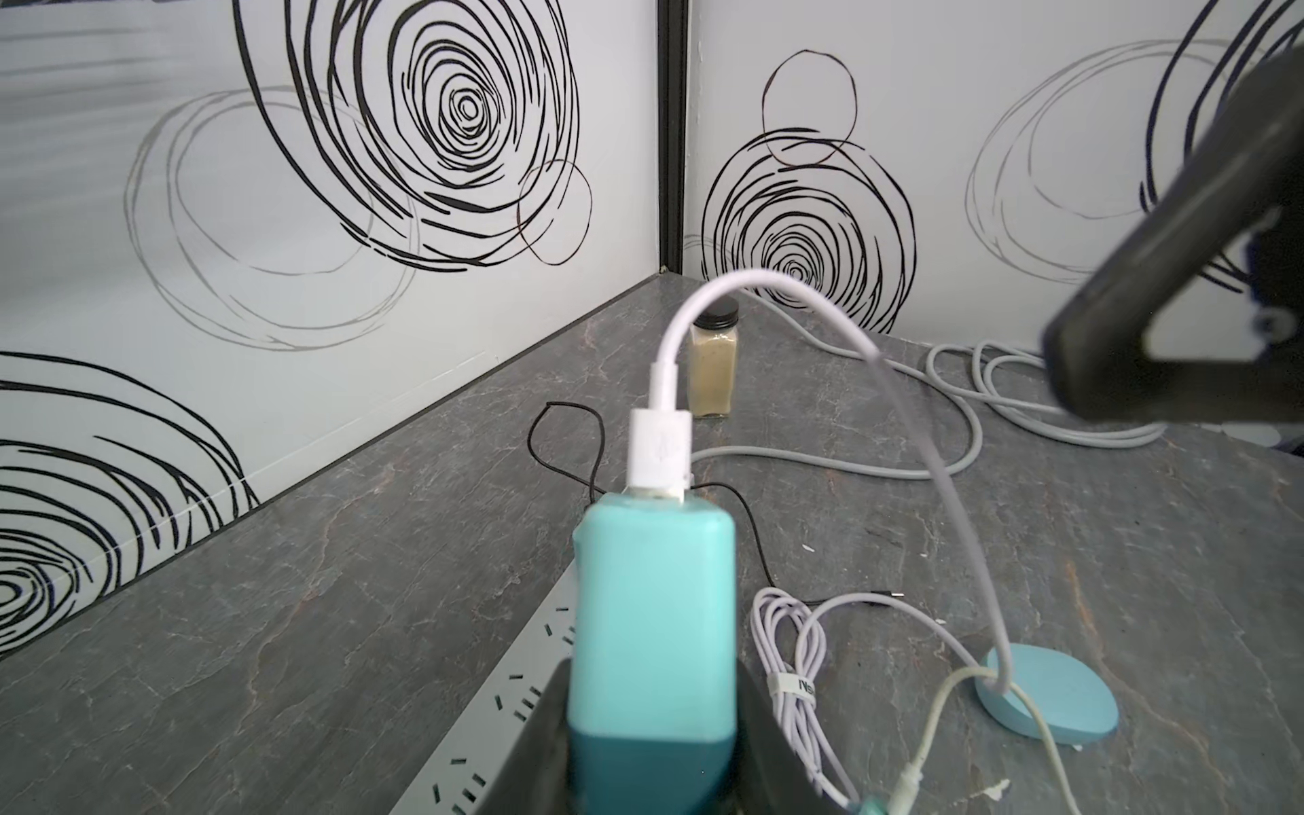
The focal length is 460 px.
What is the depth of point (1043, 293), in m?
0.492
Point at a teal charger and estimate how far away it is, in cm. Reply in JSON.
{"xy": [654, 694], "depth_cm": 6.9}
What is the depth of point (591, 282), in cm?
65.5
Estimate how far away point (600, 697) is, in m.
0.070
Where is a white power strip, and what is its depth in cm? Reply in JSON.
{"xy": [455, 779], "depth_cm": 21.6}
